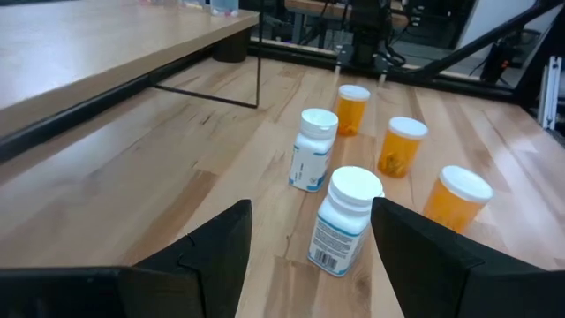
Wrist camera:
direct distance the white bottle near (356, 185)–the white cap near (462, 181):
0.11 meters
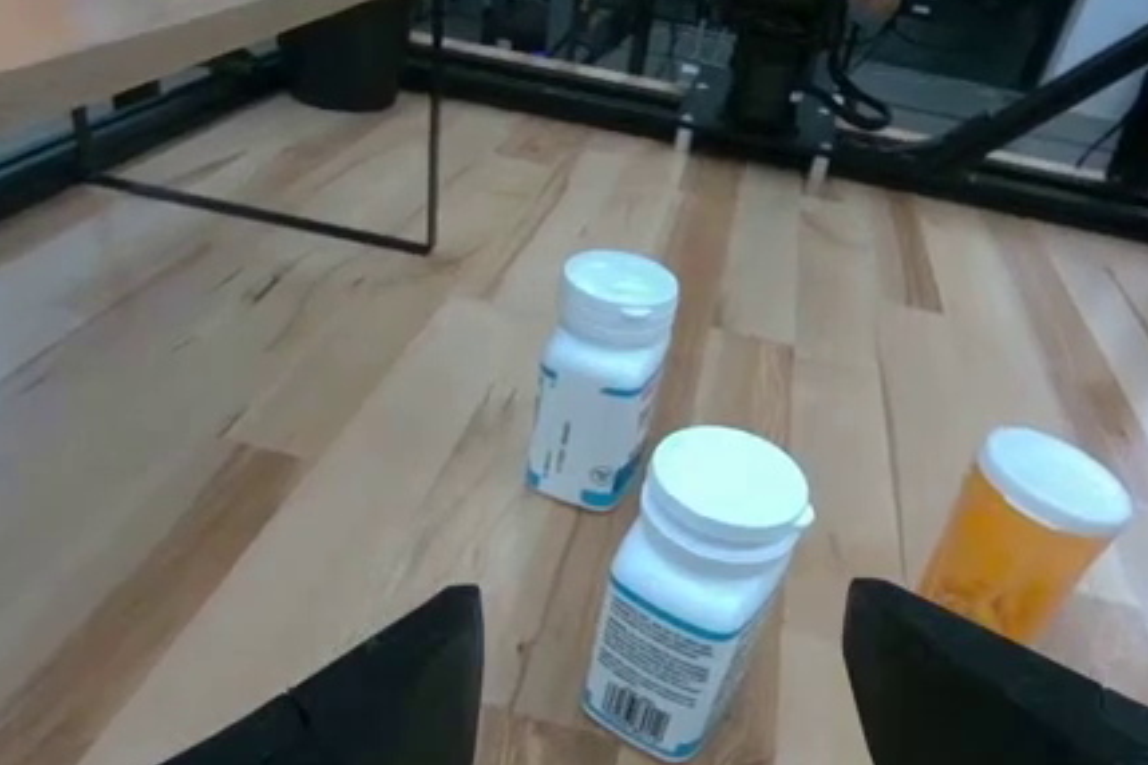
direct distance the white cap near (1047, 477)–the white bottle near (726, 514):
0.12 meters
